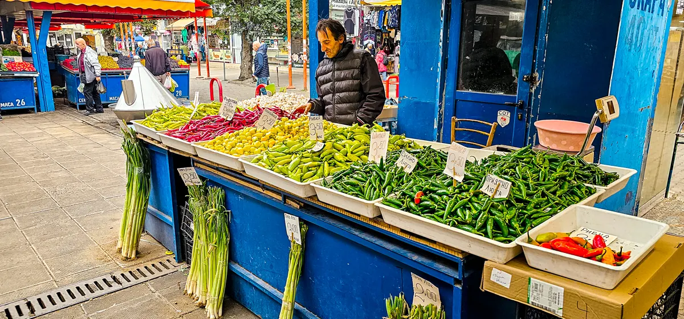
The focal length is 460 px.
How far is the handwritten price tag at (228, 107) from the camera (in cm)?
430.9
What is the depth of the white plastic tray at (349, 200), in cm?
244.9
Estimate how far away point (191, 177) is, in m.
3.820
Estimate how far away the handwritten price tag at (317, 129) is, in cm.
326.0
